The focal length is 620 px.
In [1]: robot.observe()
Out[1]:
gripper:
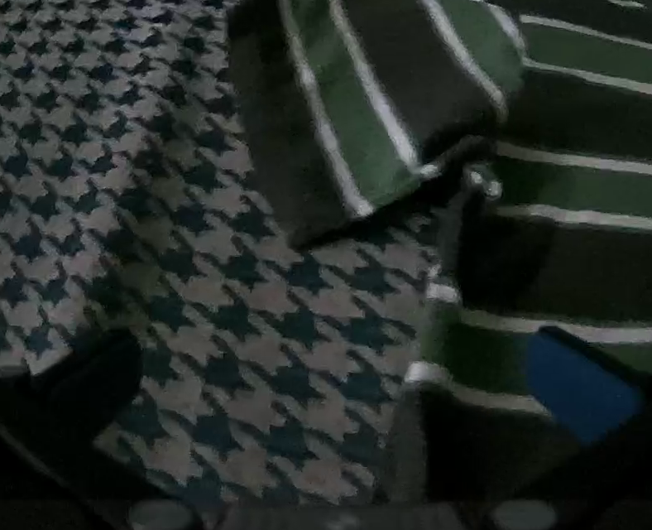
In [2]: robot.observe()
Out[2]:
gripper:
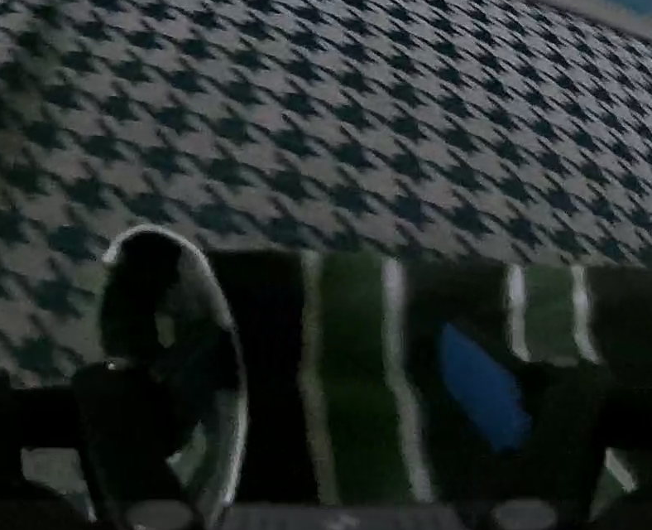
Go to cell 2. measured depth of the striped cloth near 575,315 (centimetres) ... 21.7
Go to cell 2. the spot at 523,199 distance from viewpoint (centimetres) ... 25.7
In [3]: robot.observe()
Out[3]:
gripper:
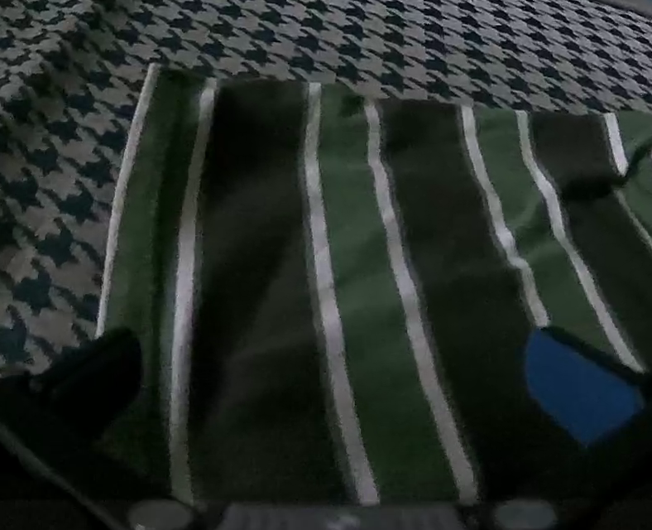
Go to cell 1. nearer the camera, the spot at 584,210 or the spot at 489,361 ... spot at 489,361
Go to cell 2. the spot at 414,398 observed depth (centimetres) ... 18.9
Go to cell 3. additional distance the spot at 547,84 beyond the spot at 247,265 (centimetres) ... 12.5
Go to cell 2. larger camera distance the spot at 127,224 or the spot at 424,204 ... spot at 424,204
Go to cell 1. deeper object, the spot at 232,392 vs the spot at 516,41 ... spot at 516,41
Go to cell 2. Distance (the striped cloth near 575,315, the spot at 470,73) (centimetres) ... 14.1
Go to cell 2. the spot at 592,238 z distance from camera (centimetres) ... 25.7
